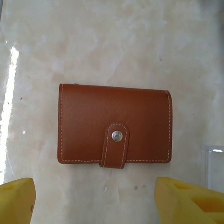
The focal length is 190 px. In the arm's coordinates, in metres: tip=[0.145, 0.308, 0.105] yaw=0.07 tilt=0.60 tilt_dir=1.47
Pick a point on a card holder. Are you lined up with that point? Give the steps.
Card holder: pixel (85, 119)
Where the gripper would land if it went straight down: (83, 165)
Offset right in the image ≈ 0.000 m
Offset up in the image ≈ 0.042 m
Image right, in the arm's axes = (cos(yaw), sin(yaw)) = (cos(0.07), sin(0.07)) = (0.998, 0.070)
Image up, in the arm's axes = (-sin(yaw), cos(yaw)) = (-0.070, 0.998)
Move = offset right × image right + offset up × image up = 0.000 × (0.998, 0.070) + 0.042 × (-0.070, 0.998) = (-0.003, 0.042) m
Target = tip + move = (0.145, 0.308) + (-0.003, 0.042) = (0.142, 0.350) m
Distance to move = √((-0.003)² + 0.042²) = 0.042 m
Lined up (within 0.02 m)? 0.042 ≥ 0.02, so no
